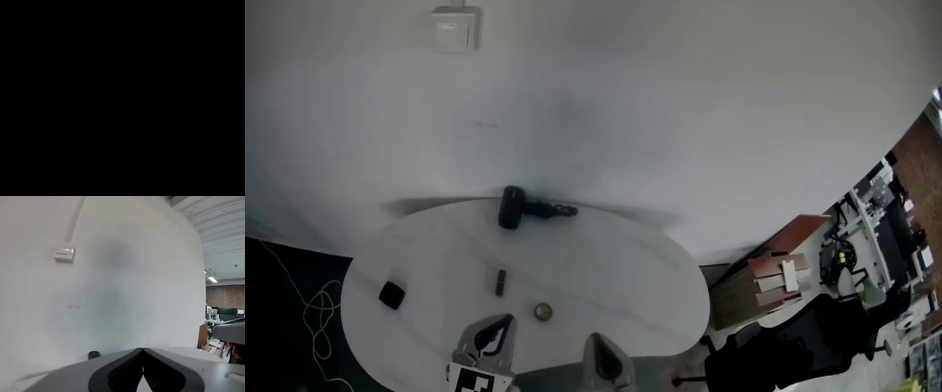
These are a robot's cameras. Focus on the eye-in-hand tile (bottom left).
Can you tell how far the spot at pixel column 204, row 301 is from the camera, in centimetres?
around 123.8 cm
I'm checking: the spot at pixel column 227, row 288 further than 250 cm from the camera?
yes
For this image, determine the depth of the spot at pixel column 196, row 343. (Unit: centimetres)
around 107.6 cm
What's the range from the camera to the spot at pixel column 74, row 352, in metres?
around 0.430 m
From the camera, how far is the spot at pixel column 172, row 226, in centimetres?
around 89.3 cm
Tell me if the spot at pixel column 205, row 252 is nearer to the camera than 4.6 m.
yes
